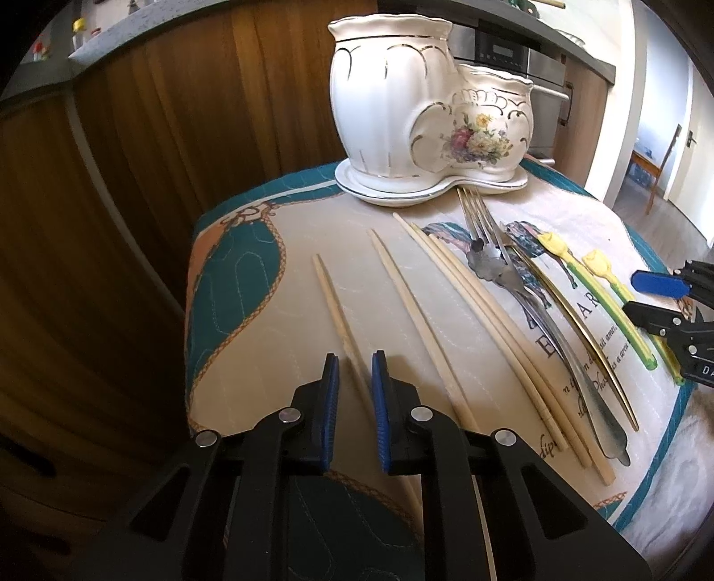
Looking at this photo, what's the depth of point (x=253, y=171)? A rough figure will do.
0.38 m
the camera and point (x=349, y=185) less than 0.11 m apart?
no
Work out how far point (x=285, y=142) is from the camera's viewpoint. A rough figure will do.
0.37 m
